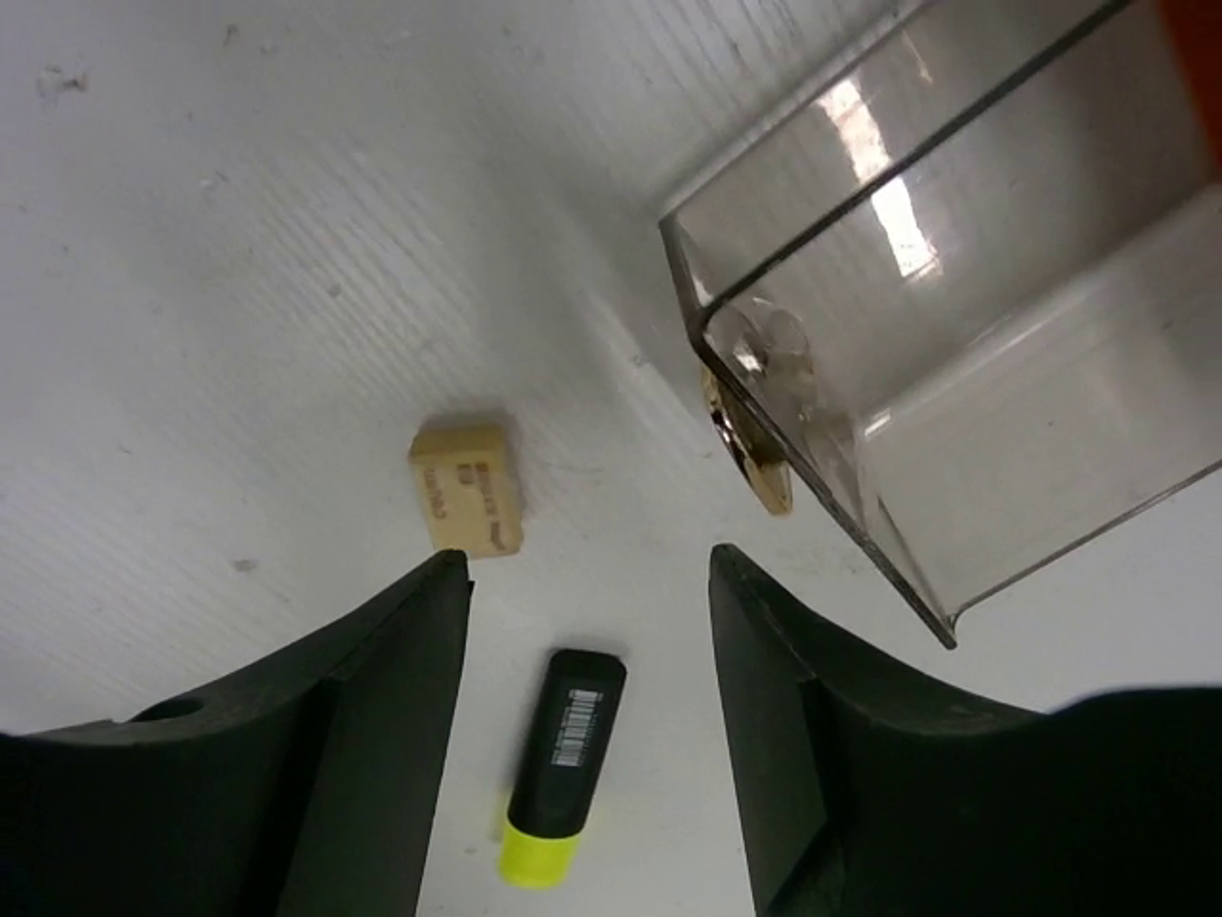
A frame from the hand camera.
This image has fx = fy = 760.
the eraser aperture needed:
0.023 m
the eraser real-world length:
0.035 m
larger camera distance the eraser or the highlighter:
The highlighter
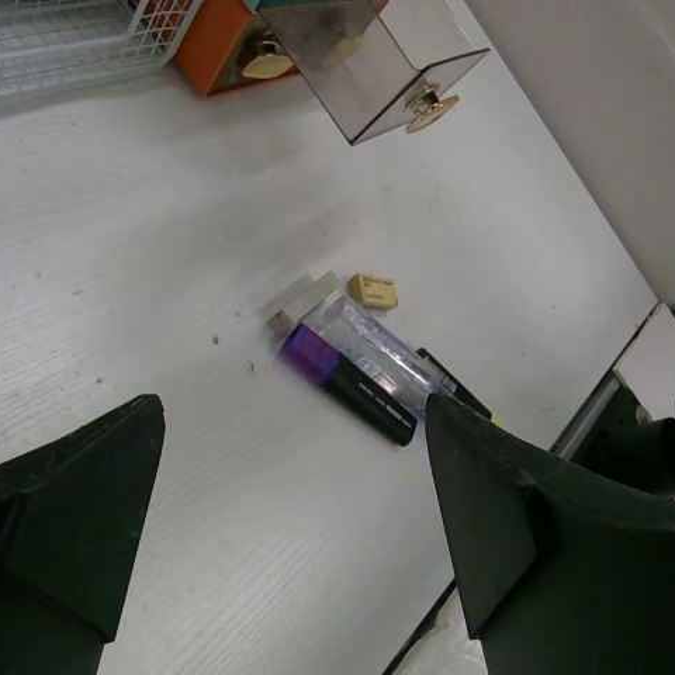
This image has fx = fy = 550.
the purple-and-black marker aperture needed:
0.023 m
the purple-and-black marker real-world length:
0.106 m
